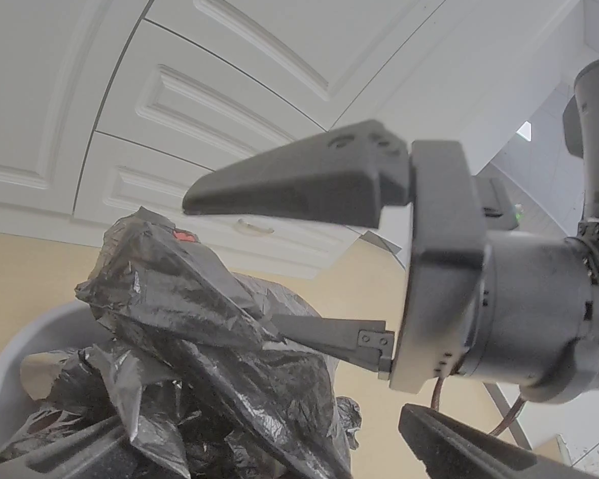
**Question:** Depth reading at the point at [377, 416], in centimeters? Roughly is fine.
**Answer:** around 66 cm

**Question:** What's the distance from my viewpoint to the point at [256, 223], in centimeters? Roughly is fine.
**Answer:** around 66 cm

**Question:** Does the point at [304, 235] or the point at [83, 189] sit farther from the camera?
**Answer:** the point at [304, 235]

**Question:** Is the point at [322, 67] less than 100 cm away from where the picture was taken? (yes/no)
**Answer:** yes

**Question:** Is the gap between the camera and the point at [253, 78] smaller than 100 cm? (yes/no)
**Answer:** yes

**Question:** Checking: how far is the point at [66, 270] from my camera right now, in centimeters? Roughly is fine.
**Answer:** around 39 cm

**Question:** How far is it from the point at [253, 78] over to the point at [66, 270], in centimeters? Roughly is fine.
**Answer:** around 50 cm

**Question:** Give the 3D distance separating the point at [83, 189] and the point at [256, 223]. Measure in centimeters. Roughly is fine.
**Answer:** around 39 cm

